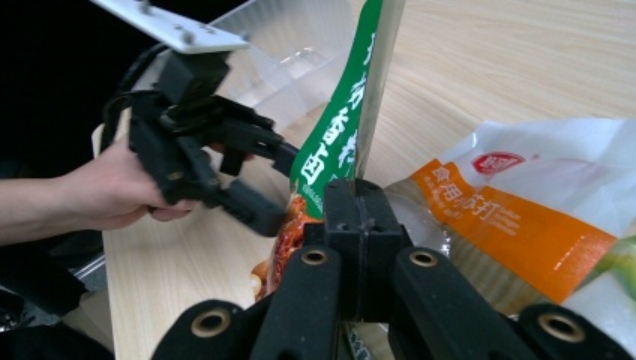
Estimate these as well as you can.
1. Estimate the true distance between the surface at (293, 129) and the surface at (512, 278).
26.2 centimetres
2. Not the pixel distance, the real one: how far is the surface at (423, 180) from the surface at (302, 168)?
10.0 centimetres
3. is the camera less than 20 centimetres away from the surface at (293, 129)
Nope
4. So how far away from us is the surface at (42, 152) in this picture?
91.3 centimetres
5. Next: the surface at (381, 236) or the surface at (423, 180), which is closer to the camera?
The surface at (381, 236)
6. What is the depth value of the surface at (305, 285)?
6.0 centimetres
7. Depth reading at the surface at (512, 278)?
15.8 centimetres
